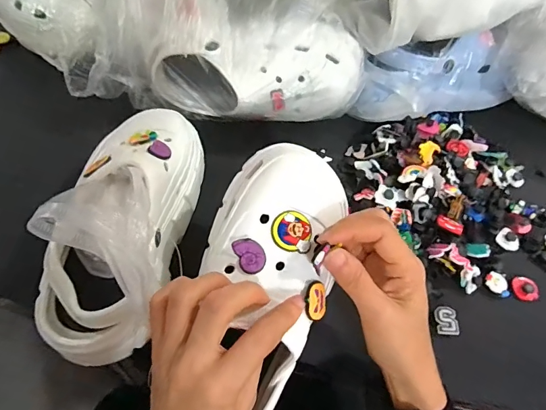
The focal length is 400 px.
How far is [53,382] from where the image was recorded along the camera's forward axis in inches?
42.41

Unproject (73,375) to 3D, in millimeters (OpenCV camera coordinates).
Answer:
(-535, 457, 1076)

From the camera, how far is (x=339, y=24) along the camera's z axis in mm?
432

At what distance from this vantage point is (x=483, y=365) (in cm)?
74.3

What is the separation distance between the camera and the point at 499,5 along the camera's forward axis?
0.430m

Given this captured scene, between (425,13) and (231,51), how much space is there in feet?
0.656

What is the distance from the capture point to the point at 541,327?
68.5cm

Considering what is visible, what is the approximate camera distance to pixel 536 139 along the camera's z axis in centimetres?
68.1

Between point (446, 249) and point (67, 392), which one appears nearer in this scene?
point (446, 249)

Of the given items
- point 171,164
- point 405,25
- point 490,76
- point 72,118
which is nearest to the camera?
point 171,164

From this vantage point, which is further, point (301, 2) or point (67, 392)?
point (67, 392)

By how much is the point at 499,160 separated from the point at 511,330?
1.253ft

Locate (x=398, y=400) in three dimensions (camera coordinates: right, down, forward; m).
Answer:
(0.095, 0.148, 0.304)

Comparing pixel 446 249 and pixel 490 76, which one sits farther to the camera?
pixel 490 76

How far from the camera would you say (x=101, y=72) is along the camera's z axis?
44.3 centimetres

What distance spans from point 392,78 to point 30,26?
1.478ft

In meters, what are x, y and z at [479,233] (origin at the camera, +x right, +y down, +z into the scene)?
(0.231, 0.031, 0.447)

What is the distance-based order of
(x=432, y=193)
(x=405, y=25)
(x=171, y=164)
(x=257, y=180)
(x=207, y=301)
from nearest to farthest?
(x=207, y=301)
(x=257, y=180)
(x=171, y=164)
(x=405, y=25)
(x=432, y=193)

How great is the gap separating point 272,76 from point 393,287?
26.2cm

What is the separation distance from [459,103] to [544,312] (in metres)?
0.414

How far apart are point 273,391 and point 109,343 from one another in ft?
0.418

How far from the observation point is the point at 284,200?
303mm

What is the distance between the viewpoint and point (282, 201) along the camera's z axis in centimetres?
30.4
